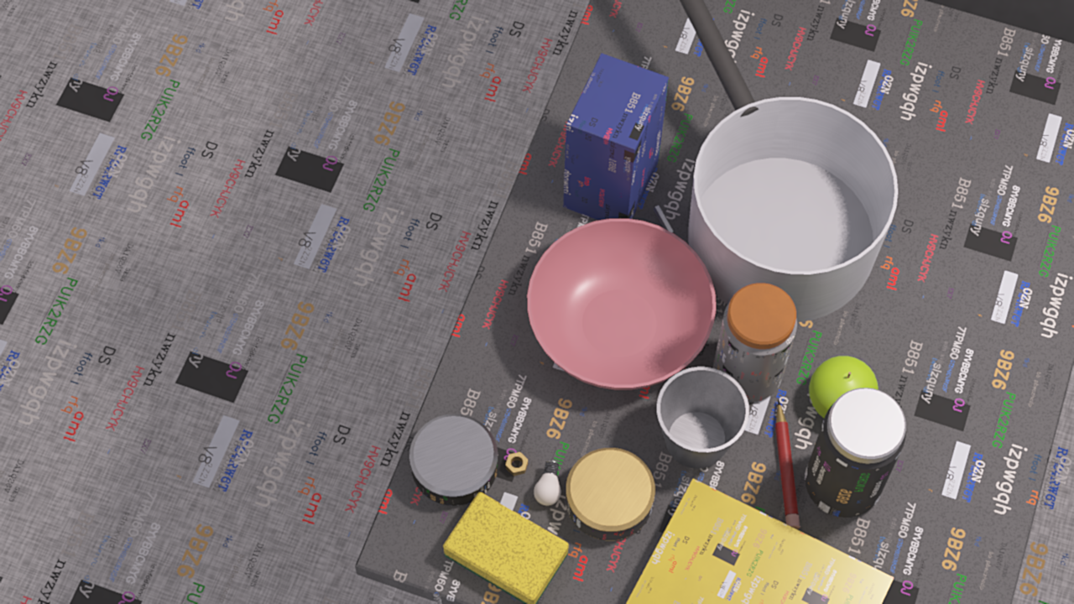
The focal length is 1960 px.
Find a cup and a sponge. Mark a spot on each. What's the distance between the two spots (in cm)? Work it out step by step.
Cup: at (701, 415), depth: about 193.4 cm
Sponge: at (506, 549), depth: about 184.7 cm
Gap across the image: about 22.7 cm
Depth gap = 193.4 - 184.7 = 8.7 cm
Total distance = sqrt(gap across the image^2 + depth gap^2) = sqrt(22.7^2 + 8.7^2) = 24.3 cm
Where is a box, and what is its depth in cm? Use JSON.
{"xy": [613, 139], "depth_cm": 188.3}
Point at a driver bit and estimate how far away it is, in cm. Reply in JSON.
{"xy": [663, 219], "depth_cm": 202.7}
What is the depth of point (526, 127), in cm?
301.0
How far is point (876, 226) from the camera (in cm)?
200.6
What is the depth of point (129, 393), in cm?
281.0
